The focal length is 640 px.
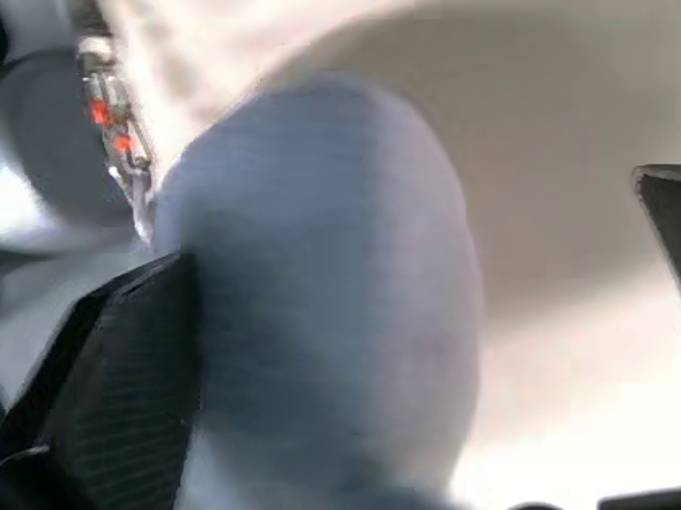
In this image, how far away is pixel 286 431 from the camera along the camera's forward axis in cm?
9.3

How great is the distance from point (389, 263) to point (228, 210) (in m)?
0.03

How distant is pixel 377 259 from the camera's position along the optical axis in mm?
90

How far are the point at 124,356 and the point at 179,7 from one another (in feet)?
0.34

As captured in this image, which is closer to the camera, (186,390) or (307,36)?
(186,390)

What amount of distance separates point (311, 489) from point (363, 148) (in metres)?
0.05

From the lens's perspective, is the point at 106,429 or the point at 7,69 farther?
the point at 7,69

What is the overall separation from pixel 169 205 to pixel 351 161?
0.107ft

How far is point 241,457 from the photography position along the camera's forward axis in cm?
9.7

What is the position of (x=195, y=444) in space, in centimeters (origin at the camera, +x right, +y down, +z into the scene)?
(-2.2, 2.8, 10.0)

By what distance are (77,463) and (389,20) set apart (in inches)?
4.61

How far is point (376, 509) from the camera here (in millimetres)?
87

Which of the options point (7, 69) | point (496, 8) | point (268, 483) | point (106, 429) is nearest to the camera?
point (106, 429)

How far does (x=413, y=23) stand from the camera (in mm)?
146

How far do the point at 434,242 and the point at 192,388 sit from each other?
1.62 inches

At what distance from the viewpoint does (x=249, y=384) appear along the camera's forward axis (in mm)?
96

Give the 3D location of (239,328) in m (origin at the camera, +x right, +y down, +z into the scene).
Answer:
(-0.015, 0.011, 0.097)

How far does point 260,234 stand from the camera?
0.10 meters

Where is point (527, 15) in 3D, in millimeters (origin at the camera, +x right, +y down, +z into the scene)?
(43, -56, 143)

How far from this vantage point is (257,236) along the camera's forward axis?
0.318 ft

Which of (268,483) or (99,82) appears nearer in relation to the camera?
(268,483)

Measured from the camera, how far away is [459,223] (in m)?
0.10

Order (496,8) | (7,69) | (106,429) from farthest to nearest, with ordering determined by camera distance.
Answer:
(7,69), (496,8), (106,429)
